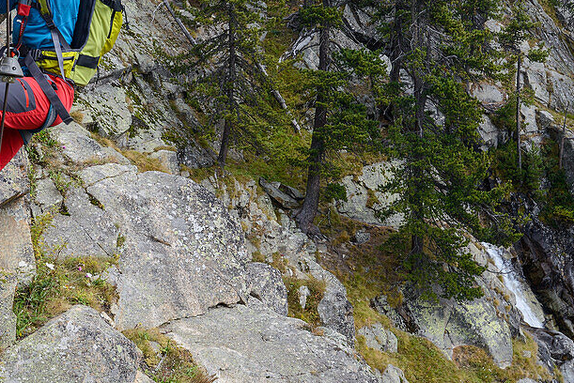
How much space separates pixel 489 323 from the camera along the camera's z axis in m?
21.7

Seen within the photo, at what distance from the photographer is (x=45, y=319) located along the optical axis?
22.5ft

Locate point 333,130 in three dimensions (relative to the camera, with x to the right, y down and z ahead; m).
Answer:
(1.41, -1.91, 18.87)

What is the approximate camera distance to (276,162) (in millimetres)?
19875

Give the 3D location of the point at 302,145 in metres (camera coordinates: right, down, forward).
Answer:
(0.49, -1.70, 21.71)

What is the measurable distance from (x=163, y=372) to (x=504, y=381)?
601 inches

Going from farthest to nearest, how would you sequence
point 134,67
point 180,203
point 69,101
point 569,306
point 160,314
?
point 569,306, point 134,67, point 180,203, point 160,314, point 69,101

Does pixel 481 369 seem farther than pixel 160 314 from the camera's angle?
Yes

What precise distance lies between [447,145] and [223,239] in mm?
11455

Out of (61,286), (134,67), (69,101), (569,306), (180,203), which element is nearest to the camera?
(69,101)

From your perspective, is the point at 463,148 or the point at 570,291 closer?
the point at 463,148

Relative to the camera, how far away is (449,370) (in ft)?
62.9

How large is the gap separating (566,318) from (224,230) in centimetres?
2221

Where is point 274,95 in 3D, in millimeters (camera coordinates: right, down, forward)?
(-451, -3358, 20644)

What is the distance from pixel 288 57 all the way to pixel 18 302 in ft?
49.5

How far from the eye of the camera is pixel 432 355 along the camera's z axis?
19.4 m

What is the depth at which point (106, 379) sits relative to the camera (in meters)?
6.29

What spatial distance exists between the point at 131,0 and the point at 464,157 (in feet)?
41.2

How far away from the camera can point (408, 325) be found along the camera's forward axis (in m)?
20.5

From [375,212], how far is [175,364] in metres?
14.7

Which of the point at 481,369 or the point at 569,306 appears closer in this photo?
the point at 481,369

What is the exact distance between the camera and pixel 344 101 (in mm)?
19264

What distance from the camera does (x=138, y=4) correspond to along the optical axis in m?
20.7
